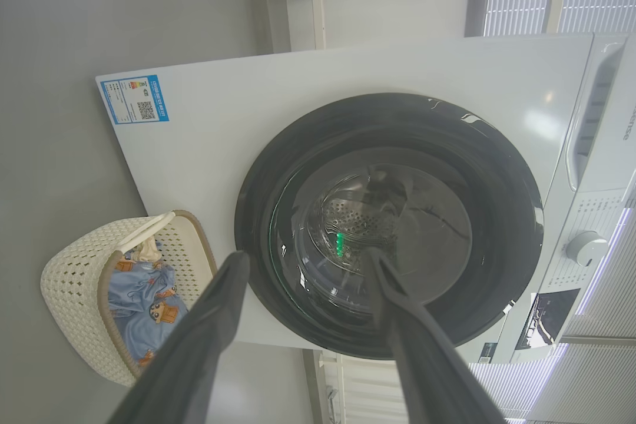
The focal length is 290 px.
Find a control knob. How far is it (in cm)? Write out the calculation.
Location: (585, 247)
Edge pixels: (574, 261), (599, 235)
Apparent size = sqrt((599 - 574)^2 + (261 - 235)^2) = 36 px
Real size: about 5.3 cm
Distance = focal length * real size / apparent size = 290 * 5.3 / 36 = 42.7 cm
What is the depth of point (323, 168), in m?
0.45
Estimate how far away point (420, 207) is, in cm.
48.7
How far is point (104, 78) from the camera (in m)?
0.44
